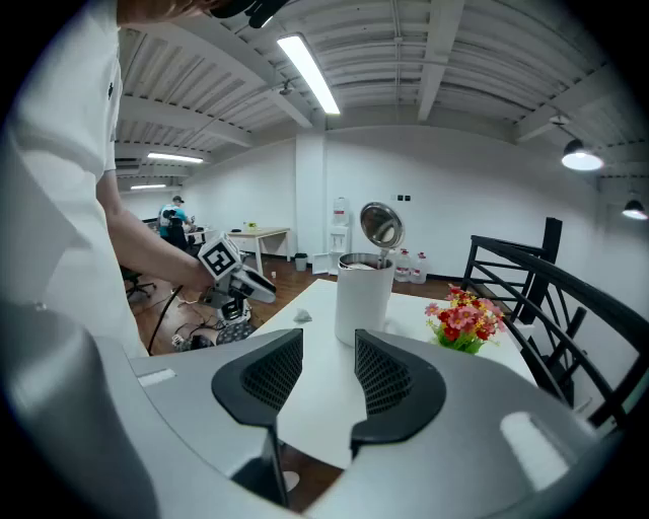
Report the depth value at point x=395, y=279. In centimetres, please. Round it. 252 cm
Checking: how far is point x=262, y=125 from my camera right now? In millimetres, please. 2581 mm
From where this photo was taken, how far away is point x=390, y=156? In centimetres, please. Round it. 220 cm
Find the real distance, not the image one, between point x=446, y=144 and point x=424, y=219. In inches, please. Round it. 54 in
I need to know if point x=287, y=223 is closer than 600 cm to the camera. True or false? True
